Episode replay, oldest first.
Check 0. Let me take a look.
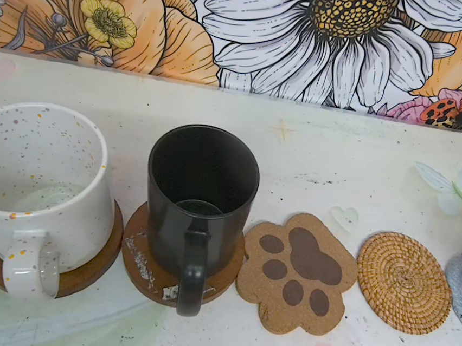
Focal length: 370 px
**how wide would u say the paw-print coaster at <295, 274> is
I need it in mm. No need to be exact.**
117

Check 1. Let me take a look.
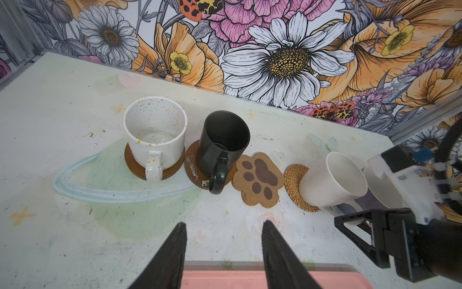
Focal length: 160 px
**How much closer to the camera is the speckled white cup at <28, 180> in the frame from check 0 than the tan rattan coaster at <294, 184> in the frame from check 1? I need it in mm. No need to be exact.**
76

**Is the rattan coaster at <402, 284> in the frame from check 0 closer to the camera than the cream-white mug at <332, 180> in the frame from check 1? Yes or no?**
no

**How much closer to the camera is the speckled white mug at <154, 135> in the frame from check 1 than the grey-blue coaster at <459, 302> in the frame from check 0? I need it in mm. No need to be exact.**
71

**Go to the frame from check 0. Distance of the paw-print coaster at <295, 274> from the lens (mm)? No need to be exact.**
355

